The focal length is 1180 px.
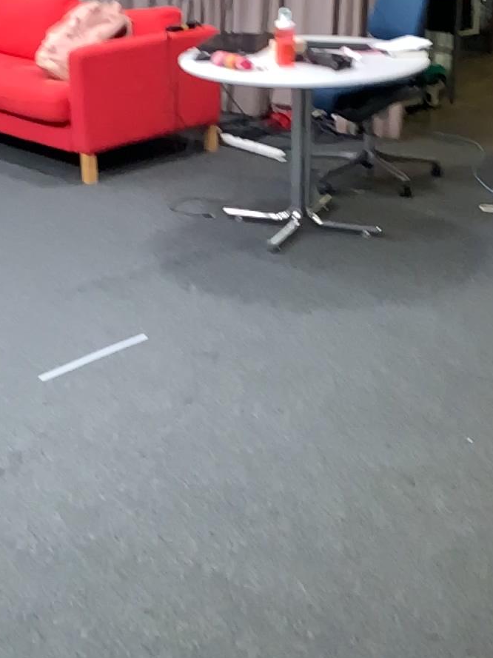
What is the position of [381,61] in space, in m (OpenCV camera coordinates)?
(0.53, -1.05, 4.60)

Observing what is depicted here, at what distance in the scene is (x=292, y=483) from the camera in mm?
3072

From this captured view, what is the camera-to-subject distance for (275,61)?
453cm

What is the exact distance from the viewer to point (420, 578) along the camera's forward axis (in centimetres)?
271

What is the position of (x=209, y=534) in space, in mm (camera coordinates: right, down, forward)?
(-89, 480, 2860)

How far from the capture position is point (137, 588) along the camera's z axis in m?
2.66

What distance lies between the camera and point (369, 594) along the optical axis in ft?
8.70

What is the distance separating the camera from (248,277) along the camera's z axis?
4.40 metres

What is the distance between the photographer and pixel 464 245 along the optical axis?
4.78 meters

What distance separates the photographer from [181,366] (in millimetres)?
3702

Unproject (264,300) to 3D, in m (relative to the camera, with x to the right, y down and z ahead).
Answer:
(0.06, -0.10, 4.20)

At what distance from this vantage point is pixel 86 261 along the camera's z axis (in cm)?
455
